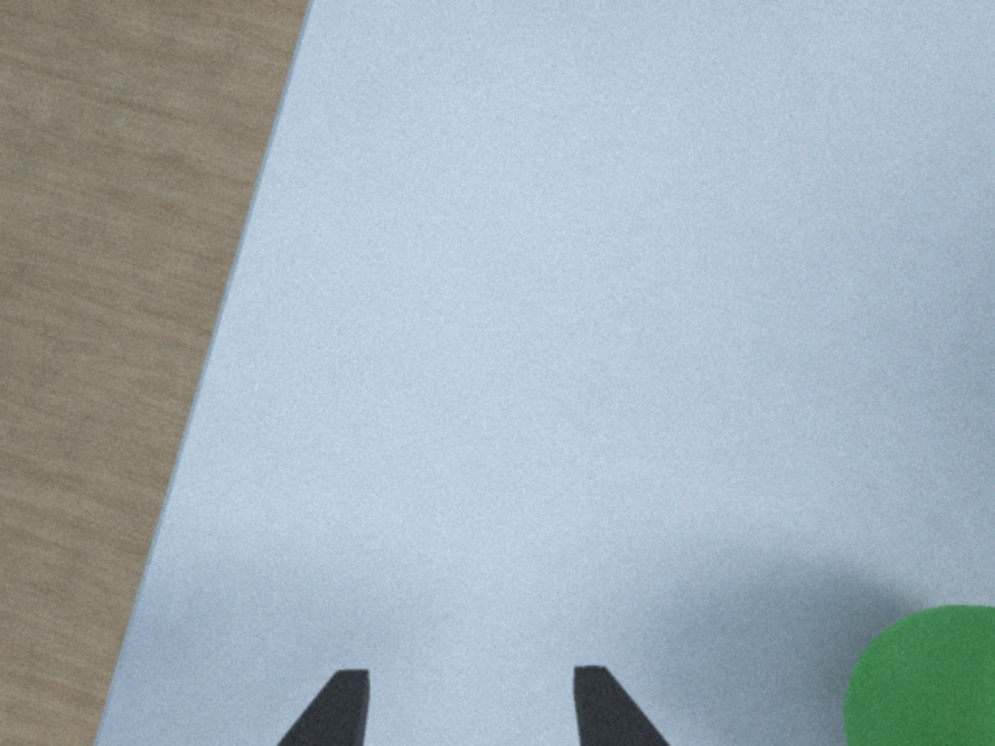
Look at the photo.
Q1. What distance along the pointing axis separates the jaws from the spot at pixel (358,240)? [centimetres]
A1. 6.7cm.

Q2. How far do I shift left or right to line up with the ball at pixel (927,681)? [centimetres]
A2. Right 6.9cm.

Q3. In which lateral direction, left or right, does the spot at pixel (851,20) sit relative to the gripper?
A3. Right.

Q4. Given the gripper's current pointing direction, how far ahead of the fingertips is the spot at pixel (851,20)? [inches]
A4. 2.9in.

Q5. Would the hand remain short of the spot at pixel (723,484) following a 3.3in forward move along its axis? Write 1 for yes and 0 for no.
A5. 0

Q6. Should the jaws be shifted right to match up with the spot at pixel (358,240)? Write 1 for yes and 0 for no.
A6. 0

